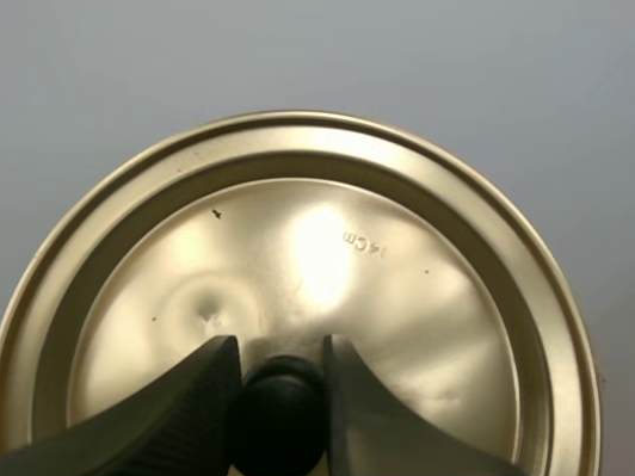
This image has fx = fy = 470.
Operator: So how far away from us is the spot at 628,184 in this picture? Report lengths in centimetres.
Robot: roughly 43.8 centimetres
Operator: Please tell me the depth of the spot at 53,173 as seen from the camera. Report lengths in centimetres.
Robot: roughly 40.5 centimetres
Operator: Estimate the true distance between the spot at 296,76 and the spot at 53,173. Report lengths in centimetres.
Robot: roughly 22.6 centimetres
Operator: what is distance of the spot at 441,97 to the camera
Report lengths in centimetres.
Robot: roughly 40.2 centimetres
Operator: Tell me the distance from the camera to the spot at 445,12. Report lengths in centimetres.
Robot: roughly 37.6 centimetres
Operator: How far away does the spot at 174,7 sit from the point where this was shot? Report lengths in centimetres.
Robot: roughly 36.4 centimetres
